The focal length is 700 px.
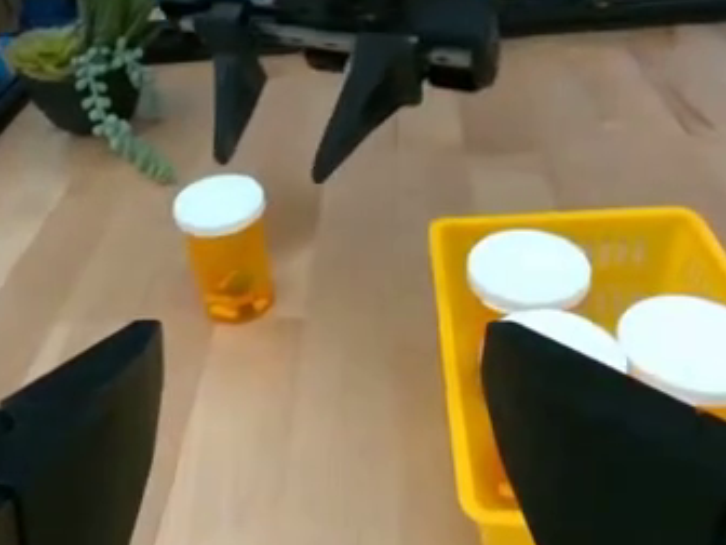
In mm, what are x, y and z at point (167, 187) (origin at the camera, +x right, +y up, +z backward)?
(-139, 61, -481)

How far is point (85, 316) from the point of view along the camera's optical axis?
0.38 m

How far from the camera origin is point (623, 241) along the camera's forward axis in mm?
335

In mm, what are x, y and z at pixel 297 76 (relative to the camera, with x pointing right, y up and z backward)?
(-60, 175, -617)

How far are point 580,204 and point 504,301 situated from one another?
18.5 cm

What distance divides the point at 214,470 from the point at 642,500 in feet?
0.81

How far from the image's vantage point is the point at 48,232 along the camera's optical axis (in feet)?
1.46

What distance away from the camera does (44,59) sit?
0.51 metres

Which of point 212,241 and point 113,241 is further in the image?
point 113,241

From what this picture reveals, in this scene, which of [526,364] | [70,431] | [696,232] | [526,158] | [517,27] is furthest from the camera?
[517,27]

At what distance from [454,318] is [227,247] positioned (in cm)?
12.0

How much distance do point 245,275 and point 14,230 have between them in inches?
7.97

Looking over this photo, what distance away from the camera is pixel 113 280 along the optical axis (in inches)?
15.80

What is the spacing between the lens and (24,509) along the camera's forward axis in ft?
0.19

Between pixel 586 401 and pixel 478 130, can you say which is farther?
pixel 478 130

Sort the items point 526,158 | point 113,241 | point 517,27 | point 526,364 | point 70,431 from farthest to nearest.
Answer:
point 517,27 → point 526,158 → point 113,241 → point 526,364 → point 70,431

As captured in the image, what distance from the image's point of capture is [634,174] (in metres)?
0.46

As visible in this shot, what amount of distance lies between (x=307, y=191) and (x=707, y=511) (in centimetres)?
41.1

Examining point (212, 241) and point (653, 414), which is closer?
point (653, 414)

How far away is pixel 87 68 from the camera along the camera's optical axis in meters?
0.50

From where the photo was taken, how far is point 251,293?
14.39 inches

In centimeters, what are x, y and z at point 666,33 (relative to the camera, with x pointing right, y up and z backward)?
(25.5, 20.5, -63.1)

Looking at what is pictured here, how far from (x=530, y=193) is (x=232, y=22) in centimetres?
21.0
